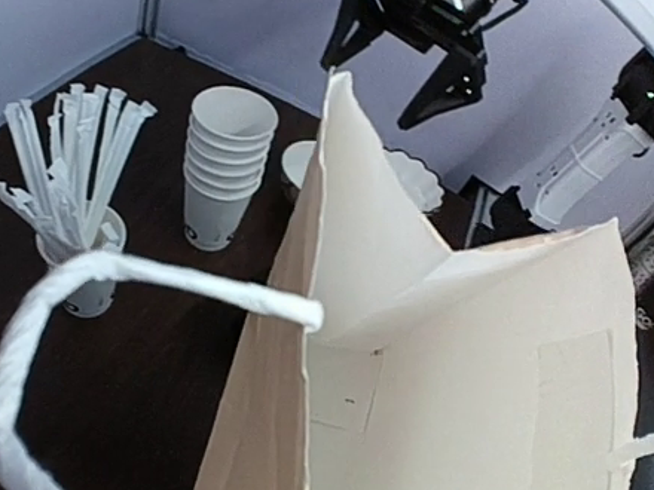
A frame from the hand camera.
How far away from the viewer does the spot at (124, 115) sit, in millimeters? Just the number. 417
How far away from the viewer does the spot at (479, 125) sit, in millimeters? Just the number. 838
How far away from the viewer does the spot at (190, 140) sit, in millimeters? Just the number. 491
